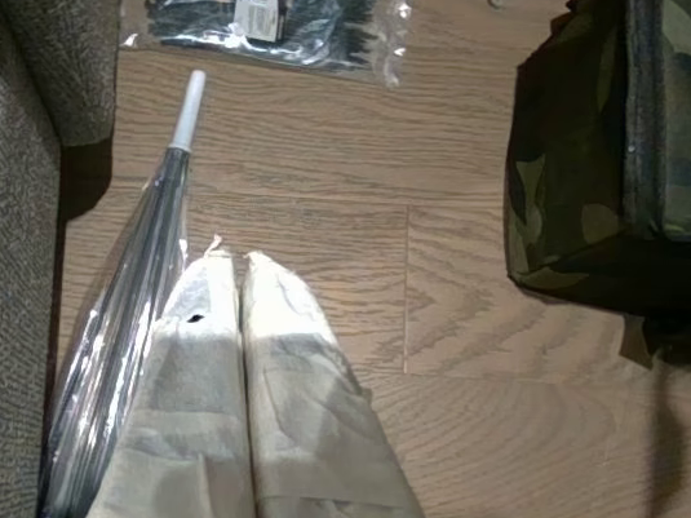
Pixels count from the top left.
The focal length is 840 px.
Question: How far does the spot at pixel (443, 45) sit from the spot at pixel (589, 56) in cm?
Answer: 15.8 centimetres

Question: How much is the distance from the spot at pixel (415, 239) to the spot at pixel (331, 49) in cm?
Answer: 17.2 centimetres

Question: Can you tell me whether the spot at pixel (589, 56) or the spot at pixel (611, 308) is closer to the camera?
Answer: the spot at pixel (589, 56)

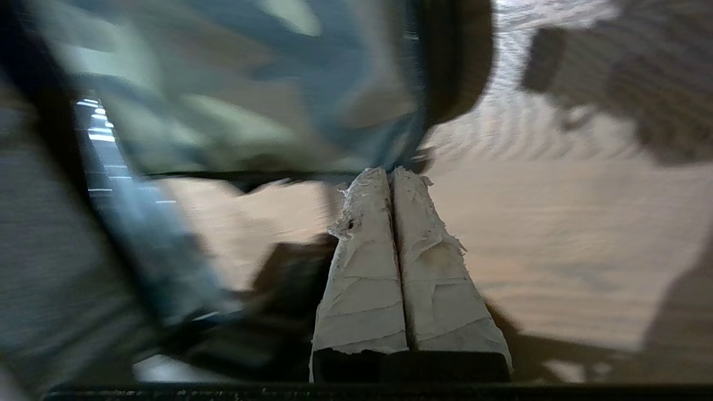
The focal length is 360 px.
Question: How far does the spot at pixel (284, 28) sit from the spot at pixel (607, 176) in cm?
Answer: 33.6 centimetres

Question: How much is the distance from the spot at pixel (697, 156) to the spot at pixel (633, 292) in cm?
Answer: 16.8 centimetres

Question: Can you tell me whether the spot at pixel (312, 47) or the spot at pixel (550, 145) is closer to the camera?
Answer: the spot at pixel (312, 47)

